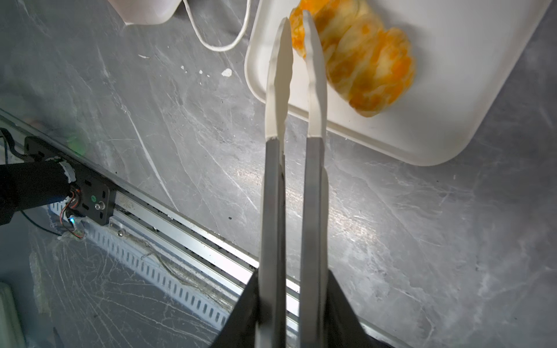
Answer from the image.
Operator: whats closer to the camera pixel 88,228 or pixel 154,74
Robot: pixel 154,74
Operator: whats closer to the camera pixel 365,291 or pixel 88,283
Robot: pixel 365,291
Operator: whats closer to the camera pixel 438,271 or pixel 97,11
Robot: pixel 438,271
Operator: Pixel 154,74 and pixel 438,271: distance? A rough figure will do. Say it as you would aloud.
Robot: sixteen inches
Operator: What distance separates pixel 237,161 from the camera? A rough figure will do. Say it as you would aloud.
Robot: nine inches
